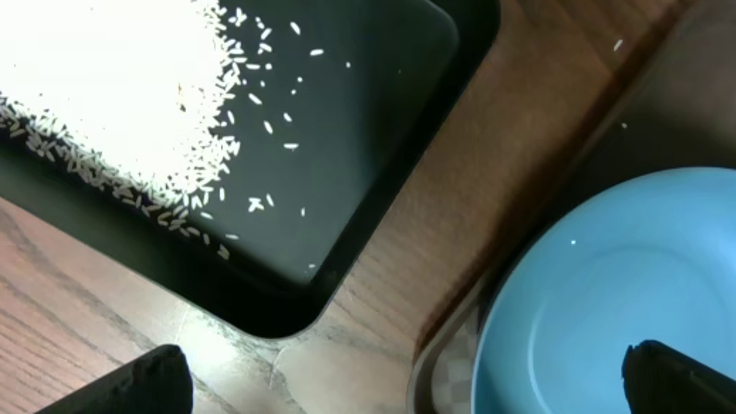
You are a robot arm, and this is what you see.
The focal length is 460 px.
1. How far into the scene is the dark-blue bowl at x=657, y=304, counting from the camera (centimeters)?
24.1
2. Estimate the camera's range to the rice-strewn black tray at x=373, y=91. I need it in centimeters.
23.0
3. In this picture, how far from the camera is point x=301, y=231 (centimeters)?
23.7
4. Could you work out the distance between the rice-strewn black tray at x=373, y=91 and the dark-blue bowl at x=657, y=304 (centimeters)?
19.2
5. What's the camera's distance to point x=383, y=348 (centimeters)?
24.6
